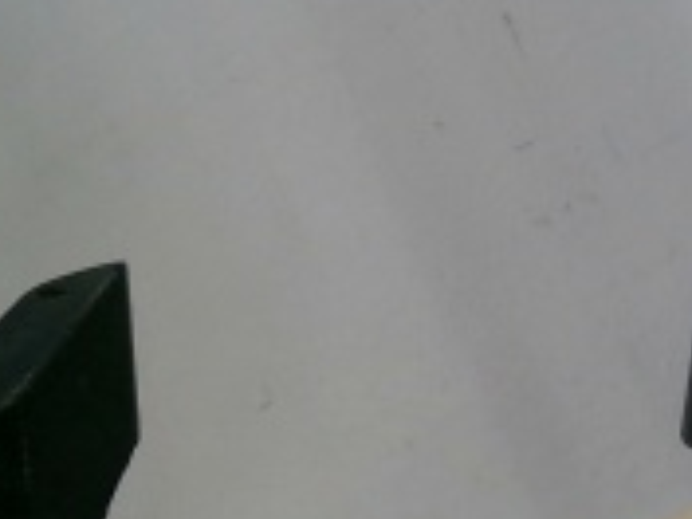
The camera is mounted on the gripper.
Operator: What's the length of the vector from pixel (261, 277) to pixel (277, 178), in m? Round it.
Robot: 0.04 m.
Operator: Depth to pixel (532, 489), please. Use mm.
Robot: 305 mm.
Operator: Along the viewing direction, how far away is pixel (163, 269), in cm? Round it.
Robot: 30 cm.
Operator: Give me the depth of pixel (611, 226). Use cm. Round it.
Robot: 30 cm.
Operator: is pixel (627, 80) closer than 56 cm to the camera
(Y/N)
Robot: Y.
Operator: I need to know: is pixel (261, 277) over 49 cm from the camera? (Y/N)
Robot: N.
